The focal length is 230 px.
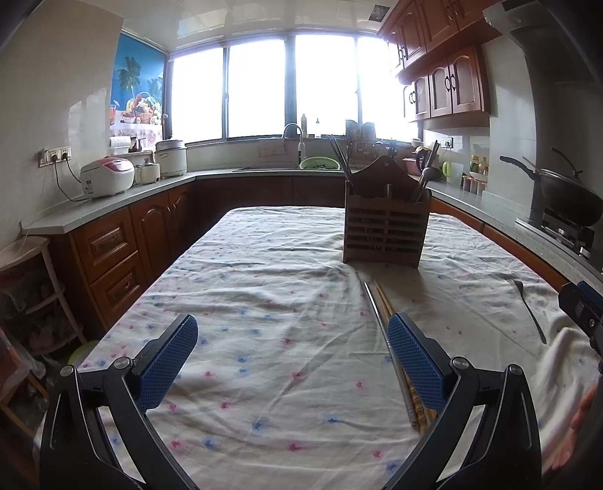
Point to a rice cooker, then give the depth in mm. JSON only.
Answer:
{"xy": [108, 182], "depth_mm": 906}

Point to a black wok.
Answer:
[567,198]

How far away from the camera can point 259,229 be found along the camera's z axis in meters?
0.547

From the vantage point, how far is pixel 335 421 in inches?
5.55

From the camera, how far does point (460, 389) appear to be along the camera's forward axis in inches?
1.84

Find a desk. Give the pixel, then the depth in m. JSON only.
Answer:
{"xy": [286, 264], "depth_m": 0.385}

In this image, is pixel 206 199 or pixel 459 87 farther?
pixel 206 199

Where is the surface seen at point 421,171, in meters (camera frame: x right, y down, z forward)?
(0.950, -0.552, 1.434)

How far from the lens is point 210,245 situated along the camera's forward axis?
18.22 inches

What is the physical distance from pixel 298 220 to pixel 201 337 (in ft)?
1.428

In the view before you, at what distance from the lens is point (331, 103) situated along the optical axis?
6.268 ft

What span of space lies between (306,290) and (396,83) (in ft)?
7.436

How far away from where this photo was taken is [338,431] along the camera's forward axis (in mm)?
133

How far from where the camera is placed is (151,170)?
128.5cm

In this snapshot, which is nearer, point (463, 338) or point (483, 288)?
point (463, 338)

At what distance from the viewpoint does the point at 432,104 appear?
3.843 ft

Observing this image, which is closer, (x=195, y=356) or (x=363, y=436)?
(x=363, y=436)

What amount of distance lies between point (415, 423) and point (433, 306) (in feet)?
0.593

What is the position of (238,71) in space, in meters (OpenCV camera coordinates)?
(-0.528, -1.788, 1.834)

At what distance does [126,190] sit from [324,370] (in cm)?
142.3
